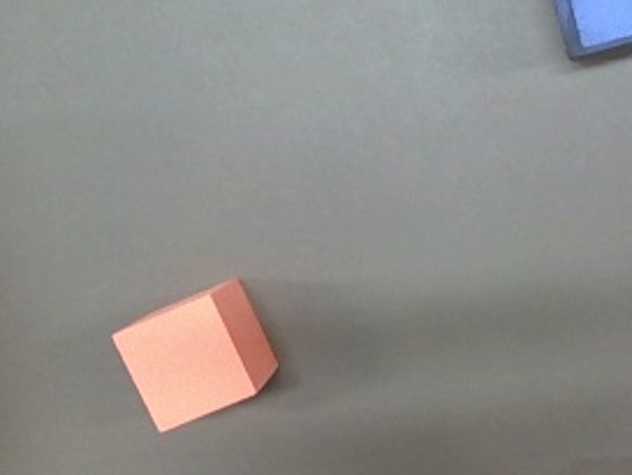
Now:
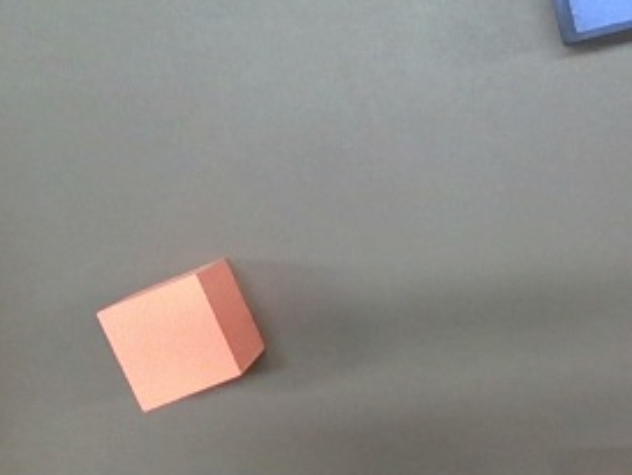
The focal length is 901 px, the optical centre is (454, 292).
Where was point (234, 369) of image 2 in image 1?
[249, 388]
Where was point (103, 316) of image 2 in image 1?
[117, 338]
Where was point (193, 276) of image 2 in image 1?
[206, 297]
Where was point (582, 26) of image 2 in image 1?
[588, 41]
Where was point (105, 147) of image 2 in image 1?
[116, 170]
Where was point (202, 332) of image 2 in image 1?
[217, 352]
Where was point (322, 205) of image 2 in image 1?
[333, 222]
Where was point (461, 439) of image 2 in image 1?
[476, 452]
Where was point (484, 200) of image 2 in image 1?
[494, 214]
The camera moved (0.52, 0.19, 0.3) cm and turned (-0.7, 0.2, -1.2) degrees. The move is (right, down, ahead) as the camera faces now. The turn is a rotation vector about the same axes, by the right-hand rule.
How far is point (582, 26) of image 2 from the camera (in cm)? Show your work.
Match in image 1: (588, 41)
Lens distortion: small
With the camera's turn undone = (588, 41) rotated by (0.7, -0.2, 1.2) degrees = (591, 32)
Disparity in x = 591 − 582 = 9 px, too small to triangulate
Depth ≈ 44.9 cm
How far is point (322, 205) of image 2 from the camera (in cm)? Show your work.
Match in image 1: (333, 222)
Lens distortion: small
With the camera's turn undone = (333, 222) rotated by (0.7, -0.2, 1.2) degrees = (331, 208)
Disparity in x = 331 − 322 = 9 px, too small to triangulate
Depth ≈ 52.5 cm
